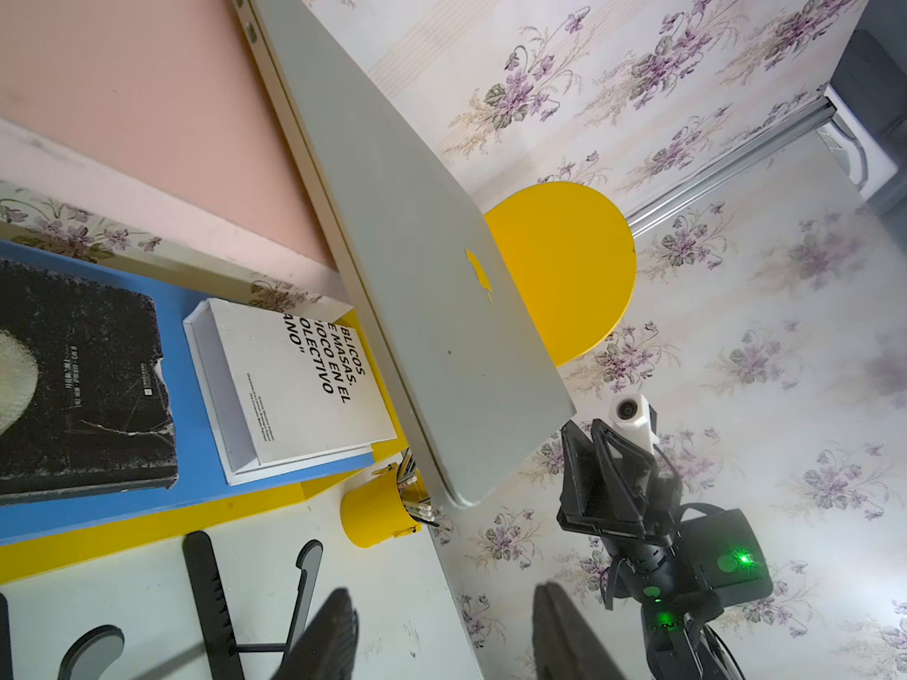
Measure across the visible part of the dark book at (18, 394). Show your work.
Real size ~ 14.9 cm
Edge pixels: (18, 263), (18, 502)
Apparent size = 502 - 263 = 239 px
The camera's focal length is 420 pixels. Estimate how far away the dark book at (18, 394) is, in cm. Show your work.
Depth = focal length * real size / apparent size = 420 * 14.9 / 239 = 26.2 cm
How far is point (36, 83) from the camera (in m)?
0.075
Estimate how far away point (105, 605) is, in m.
0.374
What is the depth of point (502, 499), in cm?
91.2
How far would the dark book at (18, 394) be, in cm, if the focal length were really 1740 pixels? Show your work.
Depth = focal length * real size / apparent size = 1740 * 14.9 / 239 = 108.5 cm
